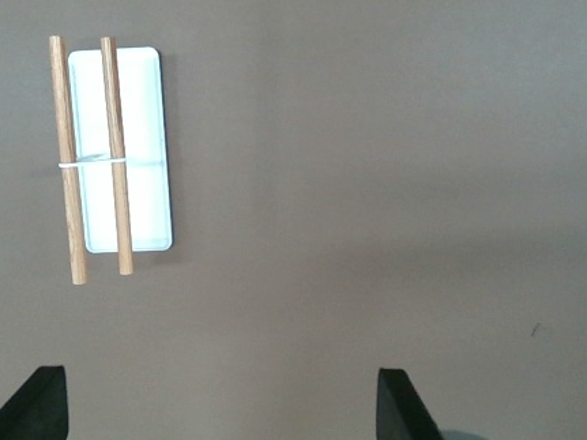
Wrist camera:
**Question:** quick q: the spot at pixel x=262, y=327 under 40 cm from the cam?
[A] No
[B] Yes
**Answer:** A

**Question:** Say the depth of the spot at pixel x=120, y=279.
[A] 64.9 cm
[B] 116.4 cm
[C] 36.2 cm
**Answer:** A

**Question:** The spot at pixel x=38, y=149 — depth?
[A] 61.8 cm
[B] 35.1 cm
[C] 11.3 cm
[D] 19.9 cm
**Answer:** A

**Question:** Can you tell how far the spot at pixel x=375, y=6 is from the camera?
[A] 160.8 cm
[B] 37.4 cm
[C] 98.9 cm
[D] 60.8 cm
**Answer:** D

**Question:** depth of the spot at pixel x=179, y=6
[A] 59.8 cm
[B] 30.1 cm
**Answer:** A

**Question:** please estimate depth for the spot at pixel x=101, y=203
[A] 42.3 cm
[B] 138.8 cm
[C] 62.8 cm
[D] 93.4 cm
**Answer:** C

